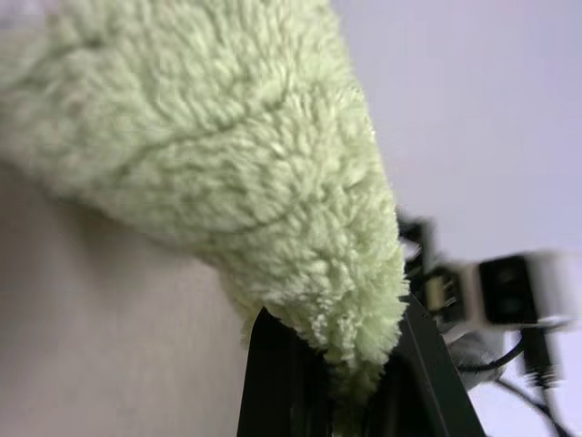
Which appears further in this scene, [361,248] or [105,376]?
[105,376]

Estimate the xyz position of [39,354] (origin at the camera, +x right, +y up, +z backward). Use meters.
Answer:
(-0.062, -0.033, -0.087)

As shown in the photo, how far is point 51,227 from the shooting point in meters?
0.091

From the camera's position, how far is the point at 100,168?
0.197 ft

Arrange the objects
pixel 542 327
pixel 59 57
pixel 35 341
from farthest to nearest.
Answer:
pixel 542 327 → pixel 35 341 → pixel 59 57

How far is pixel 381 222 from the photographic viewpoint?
6.3cm

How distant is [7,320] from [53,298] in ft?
0.040

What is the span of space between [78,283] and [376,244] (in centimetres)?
8.4

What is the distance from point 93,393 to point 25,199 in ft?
0.192

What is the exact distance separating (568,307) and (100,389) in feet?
0.777

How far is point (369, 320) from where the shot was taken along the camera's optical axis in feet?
0.196

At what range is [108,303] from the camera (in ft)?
0.365

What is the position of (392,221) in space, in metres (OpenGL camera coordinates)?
(0.018, 0.000, -0.066)

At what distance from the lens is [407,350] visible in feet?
0.200

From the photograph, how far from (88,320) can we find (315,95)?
0.090 m

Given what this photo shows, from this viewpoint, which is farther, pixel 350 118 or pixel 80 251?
pixel 80 251

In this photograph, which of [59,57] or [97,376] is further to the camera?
[97,376]

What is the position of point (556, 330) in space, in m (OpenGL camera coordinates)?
(0.161, -0.067, -0.217)

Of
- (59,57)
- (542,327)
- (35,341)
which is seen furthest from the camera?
(542,327)

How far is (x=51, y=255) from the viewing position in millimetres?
91

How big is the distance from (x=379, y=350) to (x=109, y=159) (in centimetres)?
5.6

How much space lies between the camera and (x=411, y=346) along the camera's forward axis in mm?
62

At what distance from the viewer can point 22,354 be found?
0.082 m
